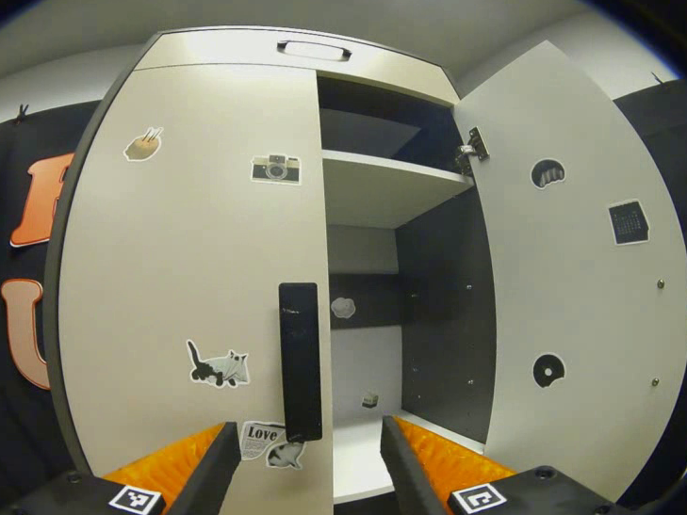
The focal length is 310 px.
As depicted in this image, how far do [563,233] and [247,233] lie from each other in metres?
0.316

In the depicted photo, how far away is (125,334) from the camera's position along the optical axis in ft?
0.640

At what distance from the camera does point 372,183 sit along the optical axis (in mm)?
413

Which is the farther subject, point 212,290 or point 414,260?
point 414,260

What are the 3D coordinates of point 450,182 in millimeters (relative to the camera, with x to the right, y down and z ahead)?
(158, -127, 411)

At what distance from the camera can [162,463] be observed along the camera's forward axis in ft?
0.246

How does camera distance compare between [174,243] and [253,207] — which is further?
[253,207]

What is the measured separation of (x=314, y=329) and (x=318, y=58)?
0.429m

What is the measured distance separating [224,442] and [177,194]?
23.3 cm

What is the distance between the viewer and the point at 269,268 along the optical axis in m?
0.252

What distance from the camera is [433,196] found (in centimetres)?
46.5

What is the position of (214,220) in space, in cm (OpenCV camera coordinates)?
(-11.2, -3.9, 24.6)

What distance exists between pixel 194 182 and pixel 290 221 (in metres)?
0.101

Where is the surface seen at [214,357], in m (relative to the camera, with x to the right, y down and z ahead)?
(-0.105, 0.092, 0.218)

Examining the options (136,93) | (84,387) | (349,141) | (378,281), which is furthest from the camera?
(378,281)

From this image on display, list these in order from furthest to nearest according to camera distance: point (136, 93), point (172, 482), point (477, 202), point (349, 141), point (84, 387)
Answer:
1. point (349, 141)
2. point (477, 202)
3. point (136, 93)
4. point (84, 387)
5. point (172, 482)

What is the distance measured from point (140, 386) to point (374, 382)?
510 mm

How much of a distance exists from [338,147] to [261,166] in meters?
0.354

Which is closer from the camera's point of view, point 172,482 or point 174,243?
point 172,482

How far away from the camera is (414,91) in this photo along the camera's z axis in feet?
1.303

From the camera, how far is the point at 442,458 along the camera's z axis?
0.091 metres

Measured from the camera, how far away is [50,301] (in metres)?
0.171

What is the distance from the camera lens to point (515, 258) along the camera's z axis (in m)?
0.324
